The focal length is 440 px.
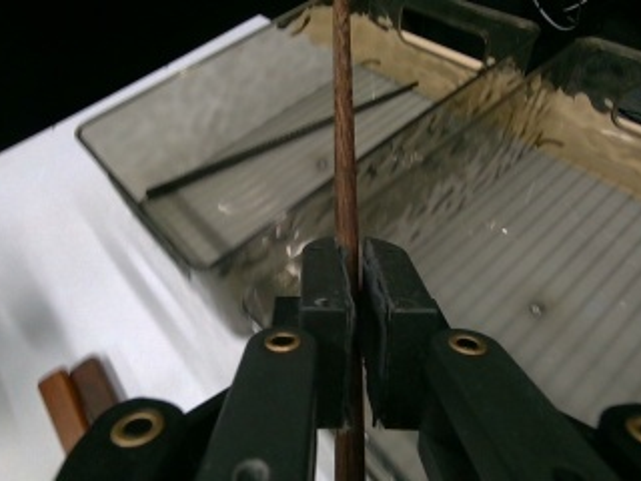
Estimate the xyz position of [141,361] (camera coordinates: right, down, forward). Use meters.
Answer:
(-0.104, 0.070, 0.248)

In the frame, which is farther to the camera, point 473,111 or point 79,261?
point 79,261

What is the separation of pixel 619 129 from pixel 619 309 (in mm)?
118

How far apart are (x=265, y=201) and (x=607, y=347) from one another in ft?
0.72

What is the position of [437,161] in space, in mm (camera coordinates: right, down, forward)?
(61, -41, 229)

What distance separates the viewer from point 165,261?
29.0cm

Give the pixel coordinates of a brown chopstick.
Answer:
(343, 151)

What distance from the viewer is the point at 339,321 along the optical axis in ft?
0.24

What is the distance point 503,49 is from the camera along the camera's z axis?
298 mm

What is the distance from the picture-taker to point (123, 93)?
1.395ft

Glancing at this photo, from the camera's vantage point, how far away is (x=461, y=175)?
0.858 feet

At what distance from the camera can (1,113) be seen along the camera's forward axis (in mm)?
458

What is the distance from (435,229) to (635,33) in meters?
1.53

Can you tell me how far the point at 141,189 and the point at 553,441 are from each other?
1.049 feet

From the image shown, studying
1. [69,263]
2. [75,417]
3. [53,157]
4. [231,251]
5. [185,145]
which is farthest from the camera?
[53,157]

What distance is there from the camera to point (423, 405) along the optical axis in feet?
0.23

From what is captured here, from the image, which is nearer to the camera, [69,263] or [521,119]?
[521,119]

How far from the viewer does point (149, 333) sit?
0.26 meters
